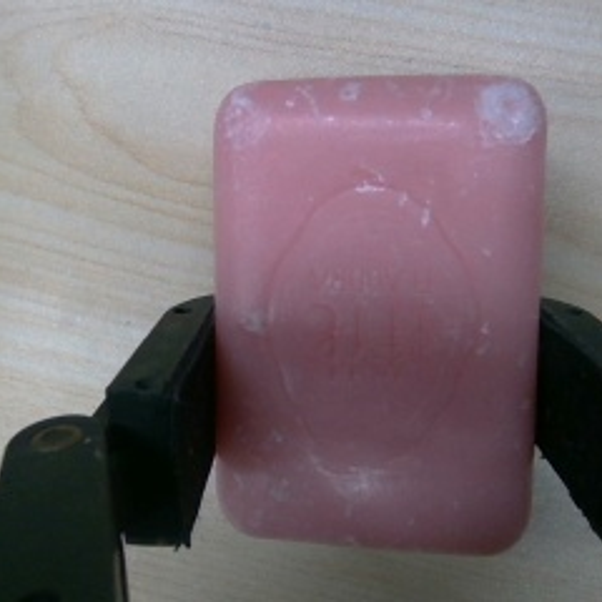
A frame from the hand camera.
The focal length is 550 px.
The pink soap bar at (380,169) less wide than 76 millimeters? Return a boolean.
True
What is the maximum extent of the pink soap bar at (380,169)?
About 0.063 meters.
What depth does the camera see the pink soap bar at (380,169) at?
About 0.068 meters.
